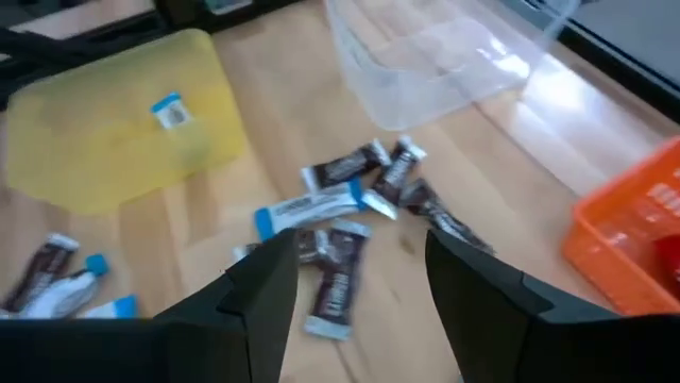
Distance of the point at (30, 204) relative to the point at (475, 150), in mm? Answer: about 430 mm
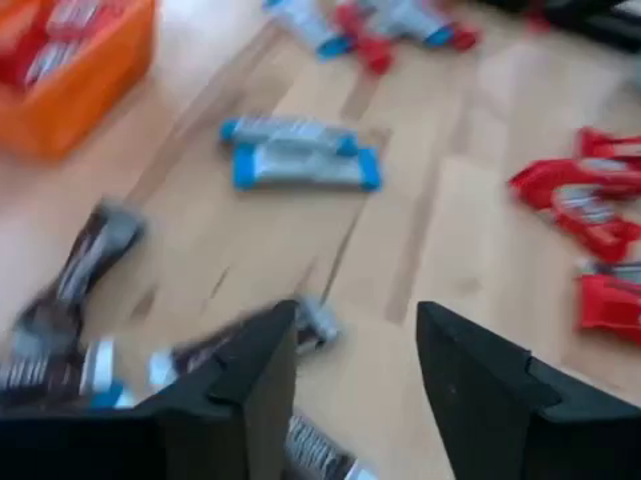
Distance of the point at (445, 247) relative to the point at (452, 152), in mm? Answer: about 94 mm
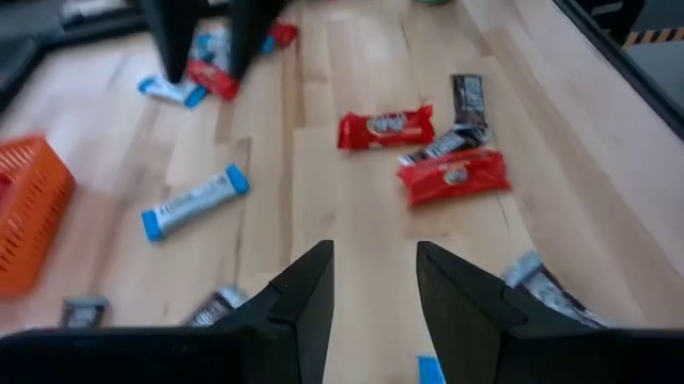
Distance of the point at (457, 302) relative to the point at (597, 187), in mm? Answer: about 254 mm
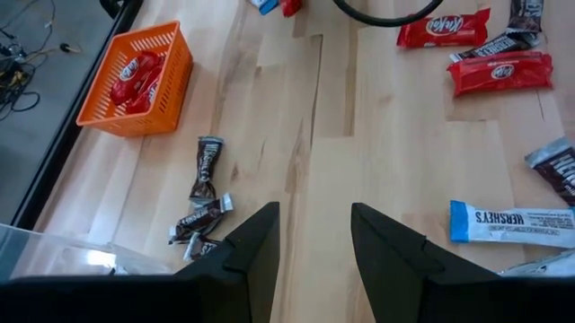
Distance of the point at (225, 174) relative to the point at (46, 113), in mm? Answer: about 2572 mm
